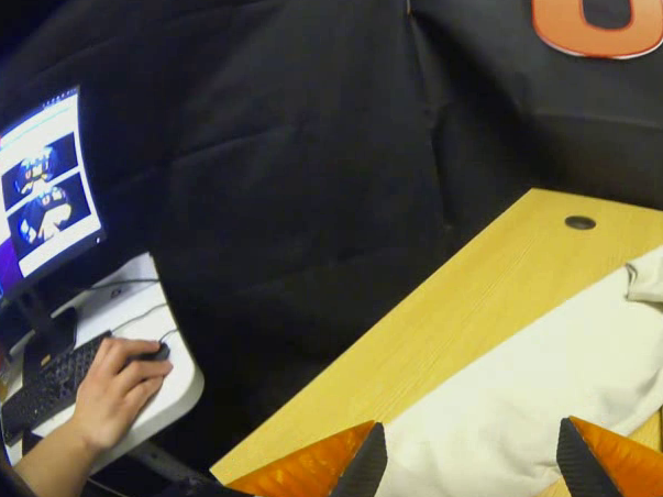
line length the surface at (304, 191) to the surface at (203, 187) = 0.21 metres
far object the surface at (178, 271) vs the surface at (453, 399) = the surface at (178, 271)
lens-to-surface at (304, 191) distance = 0.72 metres
depth reading for the surface at (240, 192) = 0.69 metres
the surface at (489, 380)/the surface at (203, 187) closer to camera = the surface at (489, 380)
